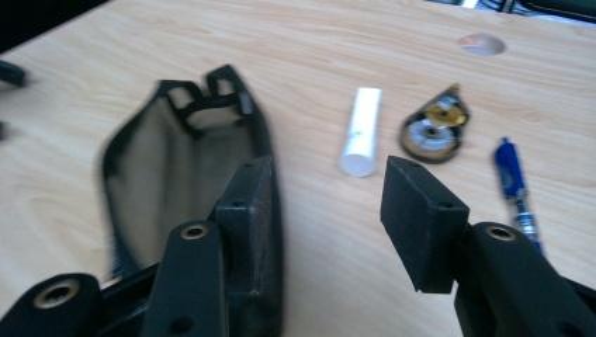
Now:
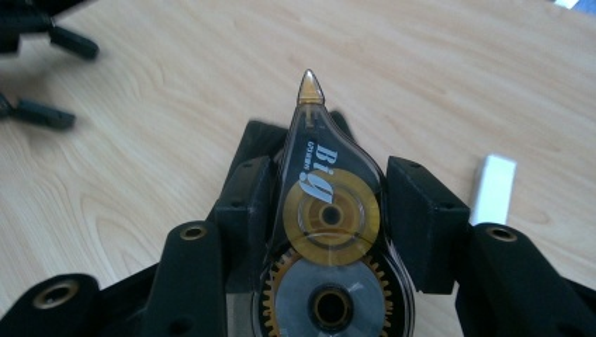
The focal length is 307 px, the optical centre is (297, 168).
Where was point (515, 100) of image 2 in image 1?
[382, 58]
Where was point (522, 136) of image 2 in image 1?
[390, 79]
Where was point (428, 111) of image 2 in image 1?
[317, 75]
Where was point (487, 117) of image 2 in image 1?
[362, 71]
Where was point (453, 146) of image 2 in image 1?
[338, 94]
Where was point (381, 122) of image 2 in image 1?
[281, 88]
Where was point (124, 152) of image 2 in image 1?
[56, 147]
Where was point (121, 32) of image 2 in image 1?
[50, 63]
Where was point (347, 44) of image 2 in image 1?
[250, 42]
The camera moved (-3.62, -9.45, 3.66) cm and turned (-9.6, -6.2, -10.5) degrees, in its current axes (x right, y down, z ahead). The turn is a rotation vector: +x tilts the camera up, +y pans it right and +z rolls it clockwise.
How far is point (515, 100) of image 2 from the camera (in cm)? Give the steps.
Same point in image 1: (382, 58)
Lens distortion: small
Without the rotation = (382, 58) rotated by (9.6, 6.2, 10.5) degrees = (453, 13)
Shift in y = 13 - 100 = -87 px
Pixels from centre = 13 - 168 = -155 px
Depth = (focal length * move down - pixels from centre * move ahead) / shift = (307 * (-9.45) - (-155) * 3.66) / (-87) = (-2901.15 - (-567.3)) / (-87) = -2333.85 / (-87) = 26.8 cm
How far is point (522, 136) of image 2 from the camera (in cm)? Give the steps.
Same point in image 1: (390, 79)
Lens distortion: small
Without the rotation = (390, 79) rotated by (9.6, 6.2, 10.5) degrees = (456, 39)
Shift in y = 39 - 136 = -97 px
Pixels from centre = 39 - 168 = -129 px
Depth = (focal length * move down - pixels from centre * move ahead) / shift = (307 * (-9.45) - (-129) * 3.66) / (-97) = (-2901.15 - (-472.14)) / (-97) = -2429.01 / (-97) = 25.0 cm
